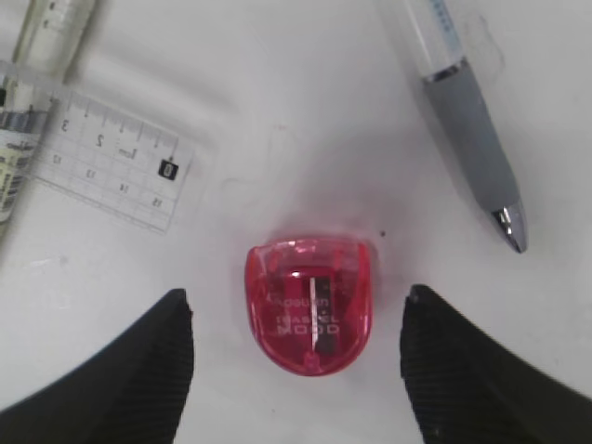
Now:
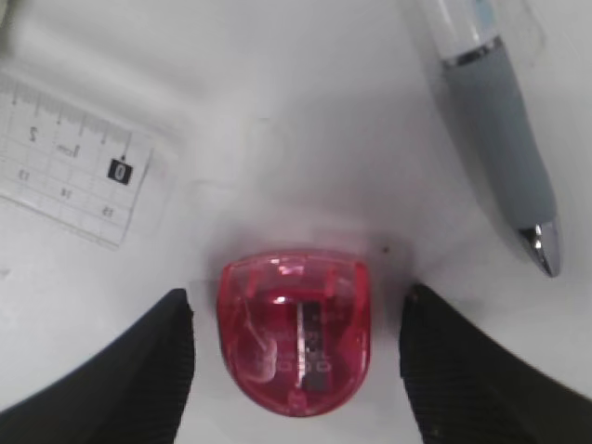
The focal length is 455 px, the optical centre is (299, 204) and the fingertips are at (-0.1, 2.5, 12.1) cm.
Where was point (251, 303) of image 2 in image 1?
[272, 277]
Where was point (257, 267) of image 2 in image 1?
[277, 247]
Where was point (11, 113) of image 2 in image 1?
[83, 124]
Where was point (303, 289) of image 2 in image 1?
[315, 264]
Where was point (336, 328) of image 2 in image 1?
[343, 296]
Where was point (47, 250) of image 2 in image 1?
[105, 237]
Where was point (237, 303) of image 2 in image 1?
[261, 277]
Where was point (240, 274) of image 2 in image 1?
[263, 254]
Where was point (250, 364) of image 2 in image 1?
[272, 329]
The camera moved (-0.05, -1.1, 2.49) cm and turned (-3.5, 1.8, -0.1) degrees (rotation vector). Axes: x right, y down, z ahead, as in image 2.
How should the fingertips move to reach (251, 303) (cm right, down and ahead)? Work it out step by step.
Same point in image 1: (272, 277)
Lens distortion: small
Without the rotation = (272, 277) rotated by (3.5, -1.8, 0.1) degrees = (258, 249)
Parallax in y = 249 - 303 = -54 px
Pixels from centre = 249 - 204 = 45 px
Depth = (focal length × move down - pixels from centre × move ahead) / parallax = (455 × (-1.1) - 45 × 2.49) / (-54) = (-500.5 - 112.05) / (-54) = -612.55 / (-54) = 11.3 cm
Right of the camera = (x - centre x) × depth / focal length = (251 - 299) × 11.3 / 455 = -1.2 cm
Down from the camera = (y - centre y) × depth / focal length = (303 - 204) × 11.3 / 455 = 2.5 cm
Offset = (right, down, depth) - fingertips = (-1.2, 2.5, 11.3) - (-0.1, 2.5, 12.1) = (-1.1, 0.0, -0.8) cm
Between the fingers? yes
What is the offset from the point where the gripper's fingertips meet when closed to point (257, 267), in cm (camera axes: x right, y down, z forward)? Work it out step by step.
Same point in image 1: (277, 247)
Lens distortion: small
Without the rotation = (277, 247) rotated by (3.5, -1.8, 0.1) degrees = (263, 219)
Parallax in y = 219 - 267 = -48 px
Pixels from centre = 219 - 204 = 15 px
Depth = (focal length × move down - pixels from centre × move ahead) / parallax = (455 × (-1.1) - 15 × 2.49) / (-48) = (-500.5 - 37.35) / (-48) = -537.85 / (-48) = 11.2 cm
Right of the camera = (x - centre x) × depth / focal length = (257 - 299) × 11.2 / 455 = -1.0 cm
Down from the camera = (y - centre y) × depth / focal length = (267 - 204) × 11.2 / 455 = 1.6 cm
Offset = (right, down, depth) - fingertips = (-1.0, 1.6, 11.2) - (-0.1, 2.5, 12.1) = (-0.9, -0.9, -0.9) cm
Between the fingers? maybe
